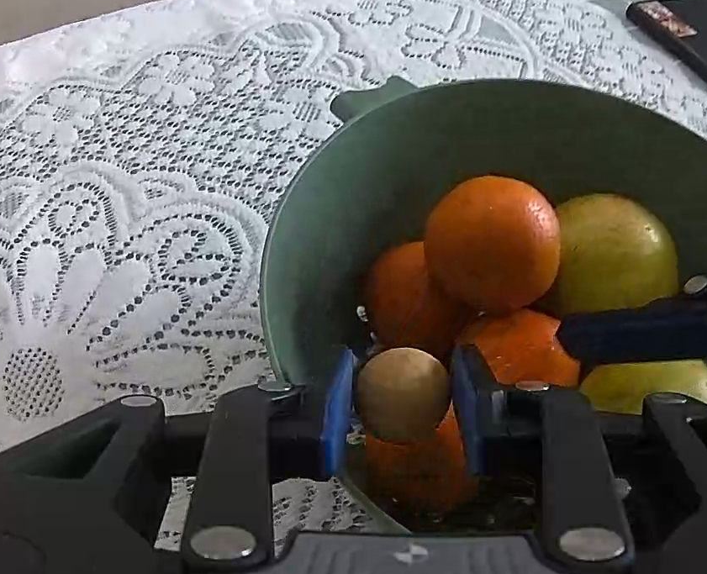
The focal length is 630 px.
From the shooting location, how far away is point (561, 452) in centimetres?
8.6

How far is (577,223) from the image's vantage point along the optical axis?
223mm

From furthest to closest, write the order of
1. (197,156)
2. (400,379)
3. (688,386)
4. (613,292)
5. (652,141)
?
(197,156) → (652,141) → (613,292) → (688,386) → (400,379)

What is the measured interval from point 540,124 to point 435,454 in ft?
0.473

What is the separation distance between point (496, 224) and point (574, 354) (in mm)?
49

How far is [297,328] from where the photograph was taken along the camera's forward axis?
0.198m

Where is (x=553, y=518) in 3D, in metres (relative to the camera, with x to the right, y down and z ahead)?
(0.023, 0.028, 0.068)

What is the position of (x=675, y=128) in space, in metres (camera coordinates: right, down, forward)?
(0.133, -0.063, 0.229)

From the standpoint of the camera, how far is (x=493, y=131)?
0.247 metres

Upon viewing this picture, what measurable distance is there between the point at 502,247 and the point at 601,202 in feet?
0.196

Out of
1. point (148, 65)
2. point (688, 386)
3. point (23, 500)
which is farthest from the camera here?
point (148, 65)

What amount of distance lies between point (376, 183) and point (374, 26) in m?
0.227

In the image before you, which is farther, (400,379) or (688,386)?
(688,386)

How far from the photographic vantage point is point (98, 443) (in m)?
0.090

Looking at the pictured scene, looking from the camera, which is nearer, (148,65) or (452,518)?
(452,518)

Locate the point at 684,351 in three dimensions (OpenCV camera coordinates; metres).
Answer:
(0.092, 0.020, 0.159)

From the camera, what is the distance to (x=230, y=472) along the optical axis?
0.083 meters

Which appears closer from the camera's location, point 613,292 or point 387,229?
point 613,292

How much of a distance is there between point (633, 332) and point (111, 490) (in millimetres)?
146

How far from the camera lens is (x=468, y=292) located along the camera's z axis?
20.8 cm

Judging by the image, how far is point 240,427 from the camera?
0.099m

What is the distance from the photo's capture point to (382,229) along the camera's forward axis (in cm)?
24.8

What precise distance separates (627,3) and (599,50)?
0.106 m
